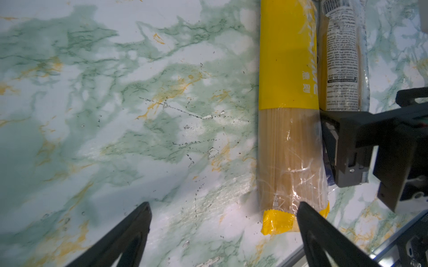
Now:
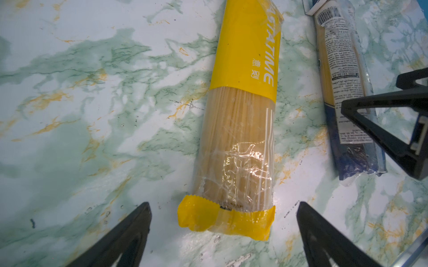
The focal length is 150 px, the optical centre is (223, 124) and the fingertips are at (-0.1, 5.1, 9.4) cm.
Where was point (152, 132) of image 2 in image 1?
[118, 135]
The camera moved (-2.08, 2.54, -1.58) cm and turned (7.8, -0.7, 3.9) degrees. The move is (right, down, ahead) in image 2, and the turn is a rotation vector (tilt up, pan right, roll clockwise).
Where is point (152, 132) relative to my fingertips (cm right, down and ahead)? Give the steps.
Same point in image 1: (118, 135)
Lens distortion: small
Corrected for the turn = (118, 135) rotated by (-7.8, 0.7, -3.9) degrees = (120, 163)
Shift in x = 120 - 152 = -32 px
Pixels from centre = 120 - 223 = -103 px
Depth = (focal length · move right - pixels from centre · move ahead) / shift = (150 · (-2.08) - (-103) · (-1.58)) / (-32) = (-312 - 162.74) / (-32) = -474.74 / (-32) = 14.8 cm
Right of the camera = (x - centre x) · depth / focal length = (152 - 223) · 14.8 / 150 = -7.0 cm
Down from the camera = (y - centre y) · depth / focal length = (132 - 124) · 14.8 / 150 = 0.8 cm
Offset = (right, down, depth) - fingertips = (-7.0, 0.8, 14.8) - (-0.1, 5.1, 9.4) = (-6.9, -4.3, 5.4) cm
Is that point where the fingertips would close? no
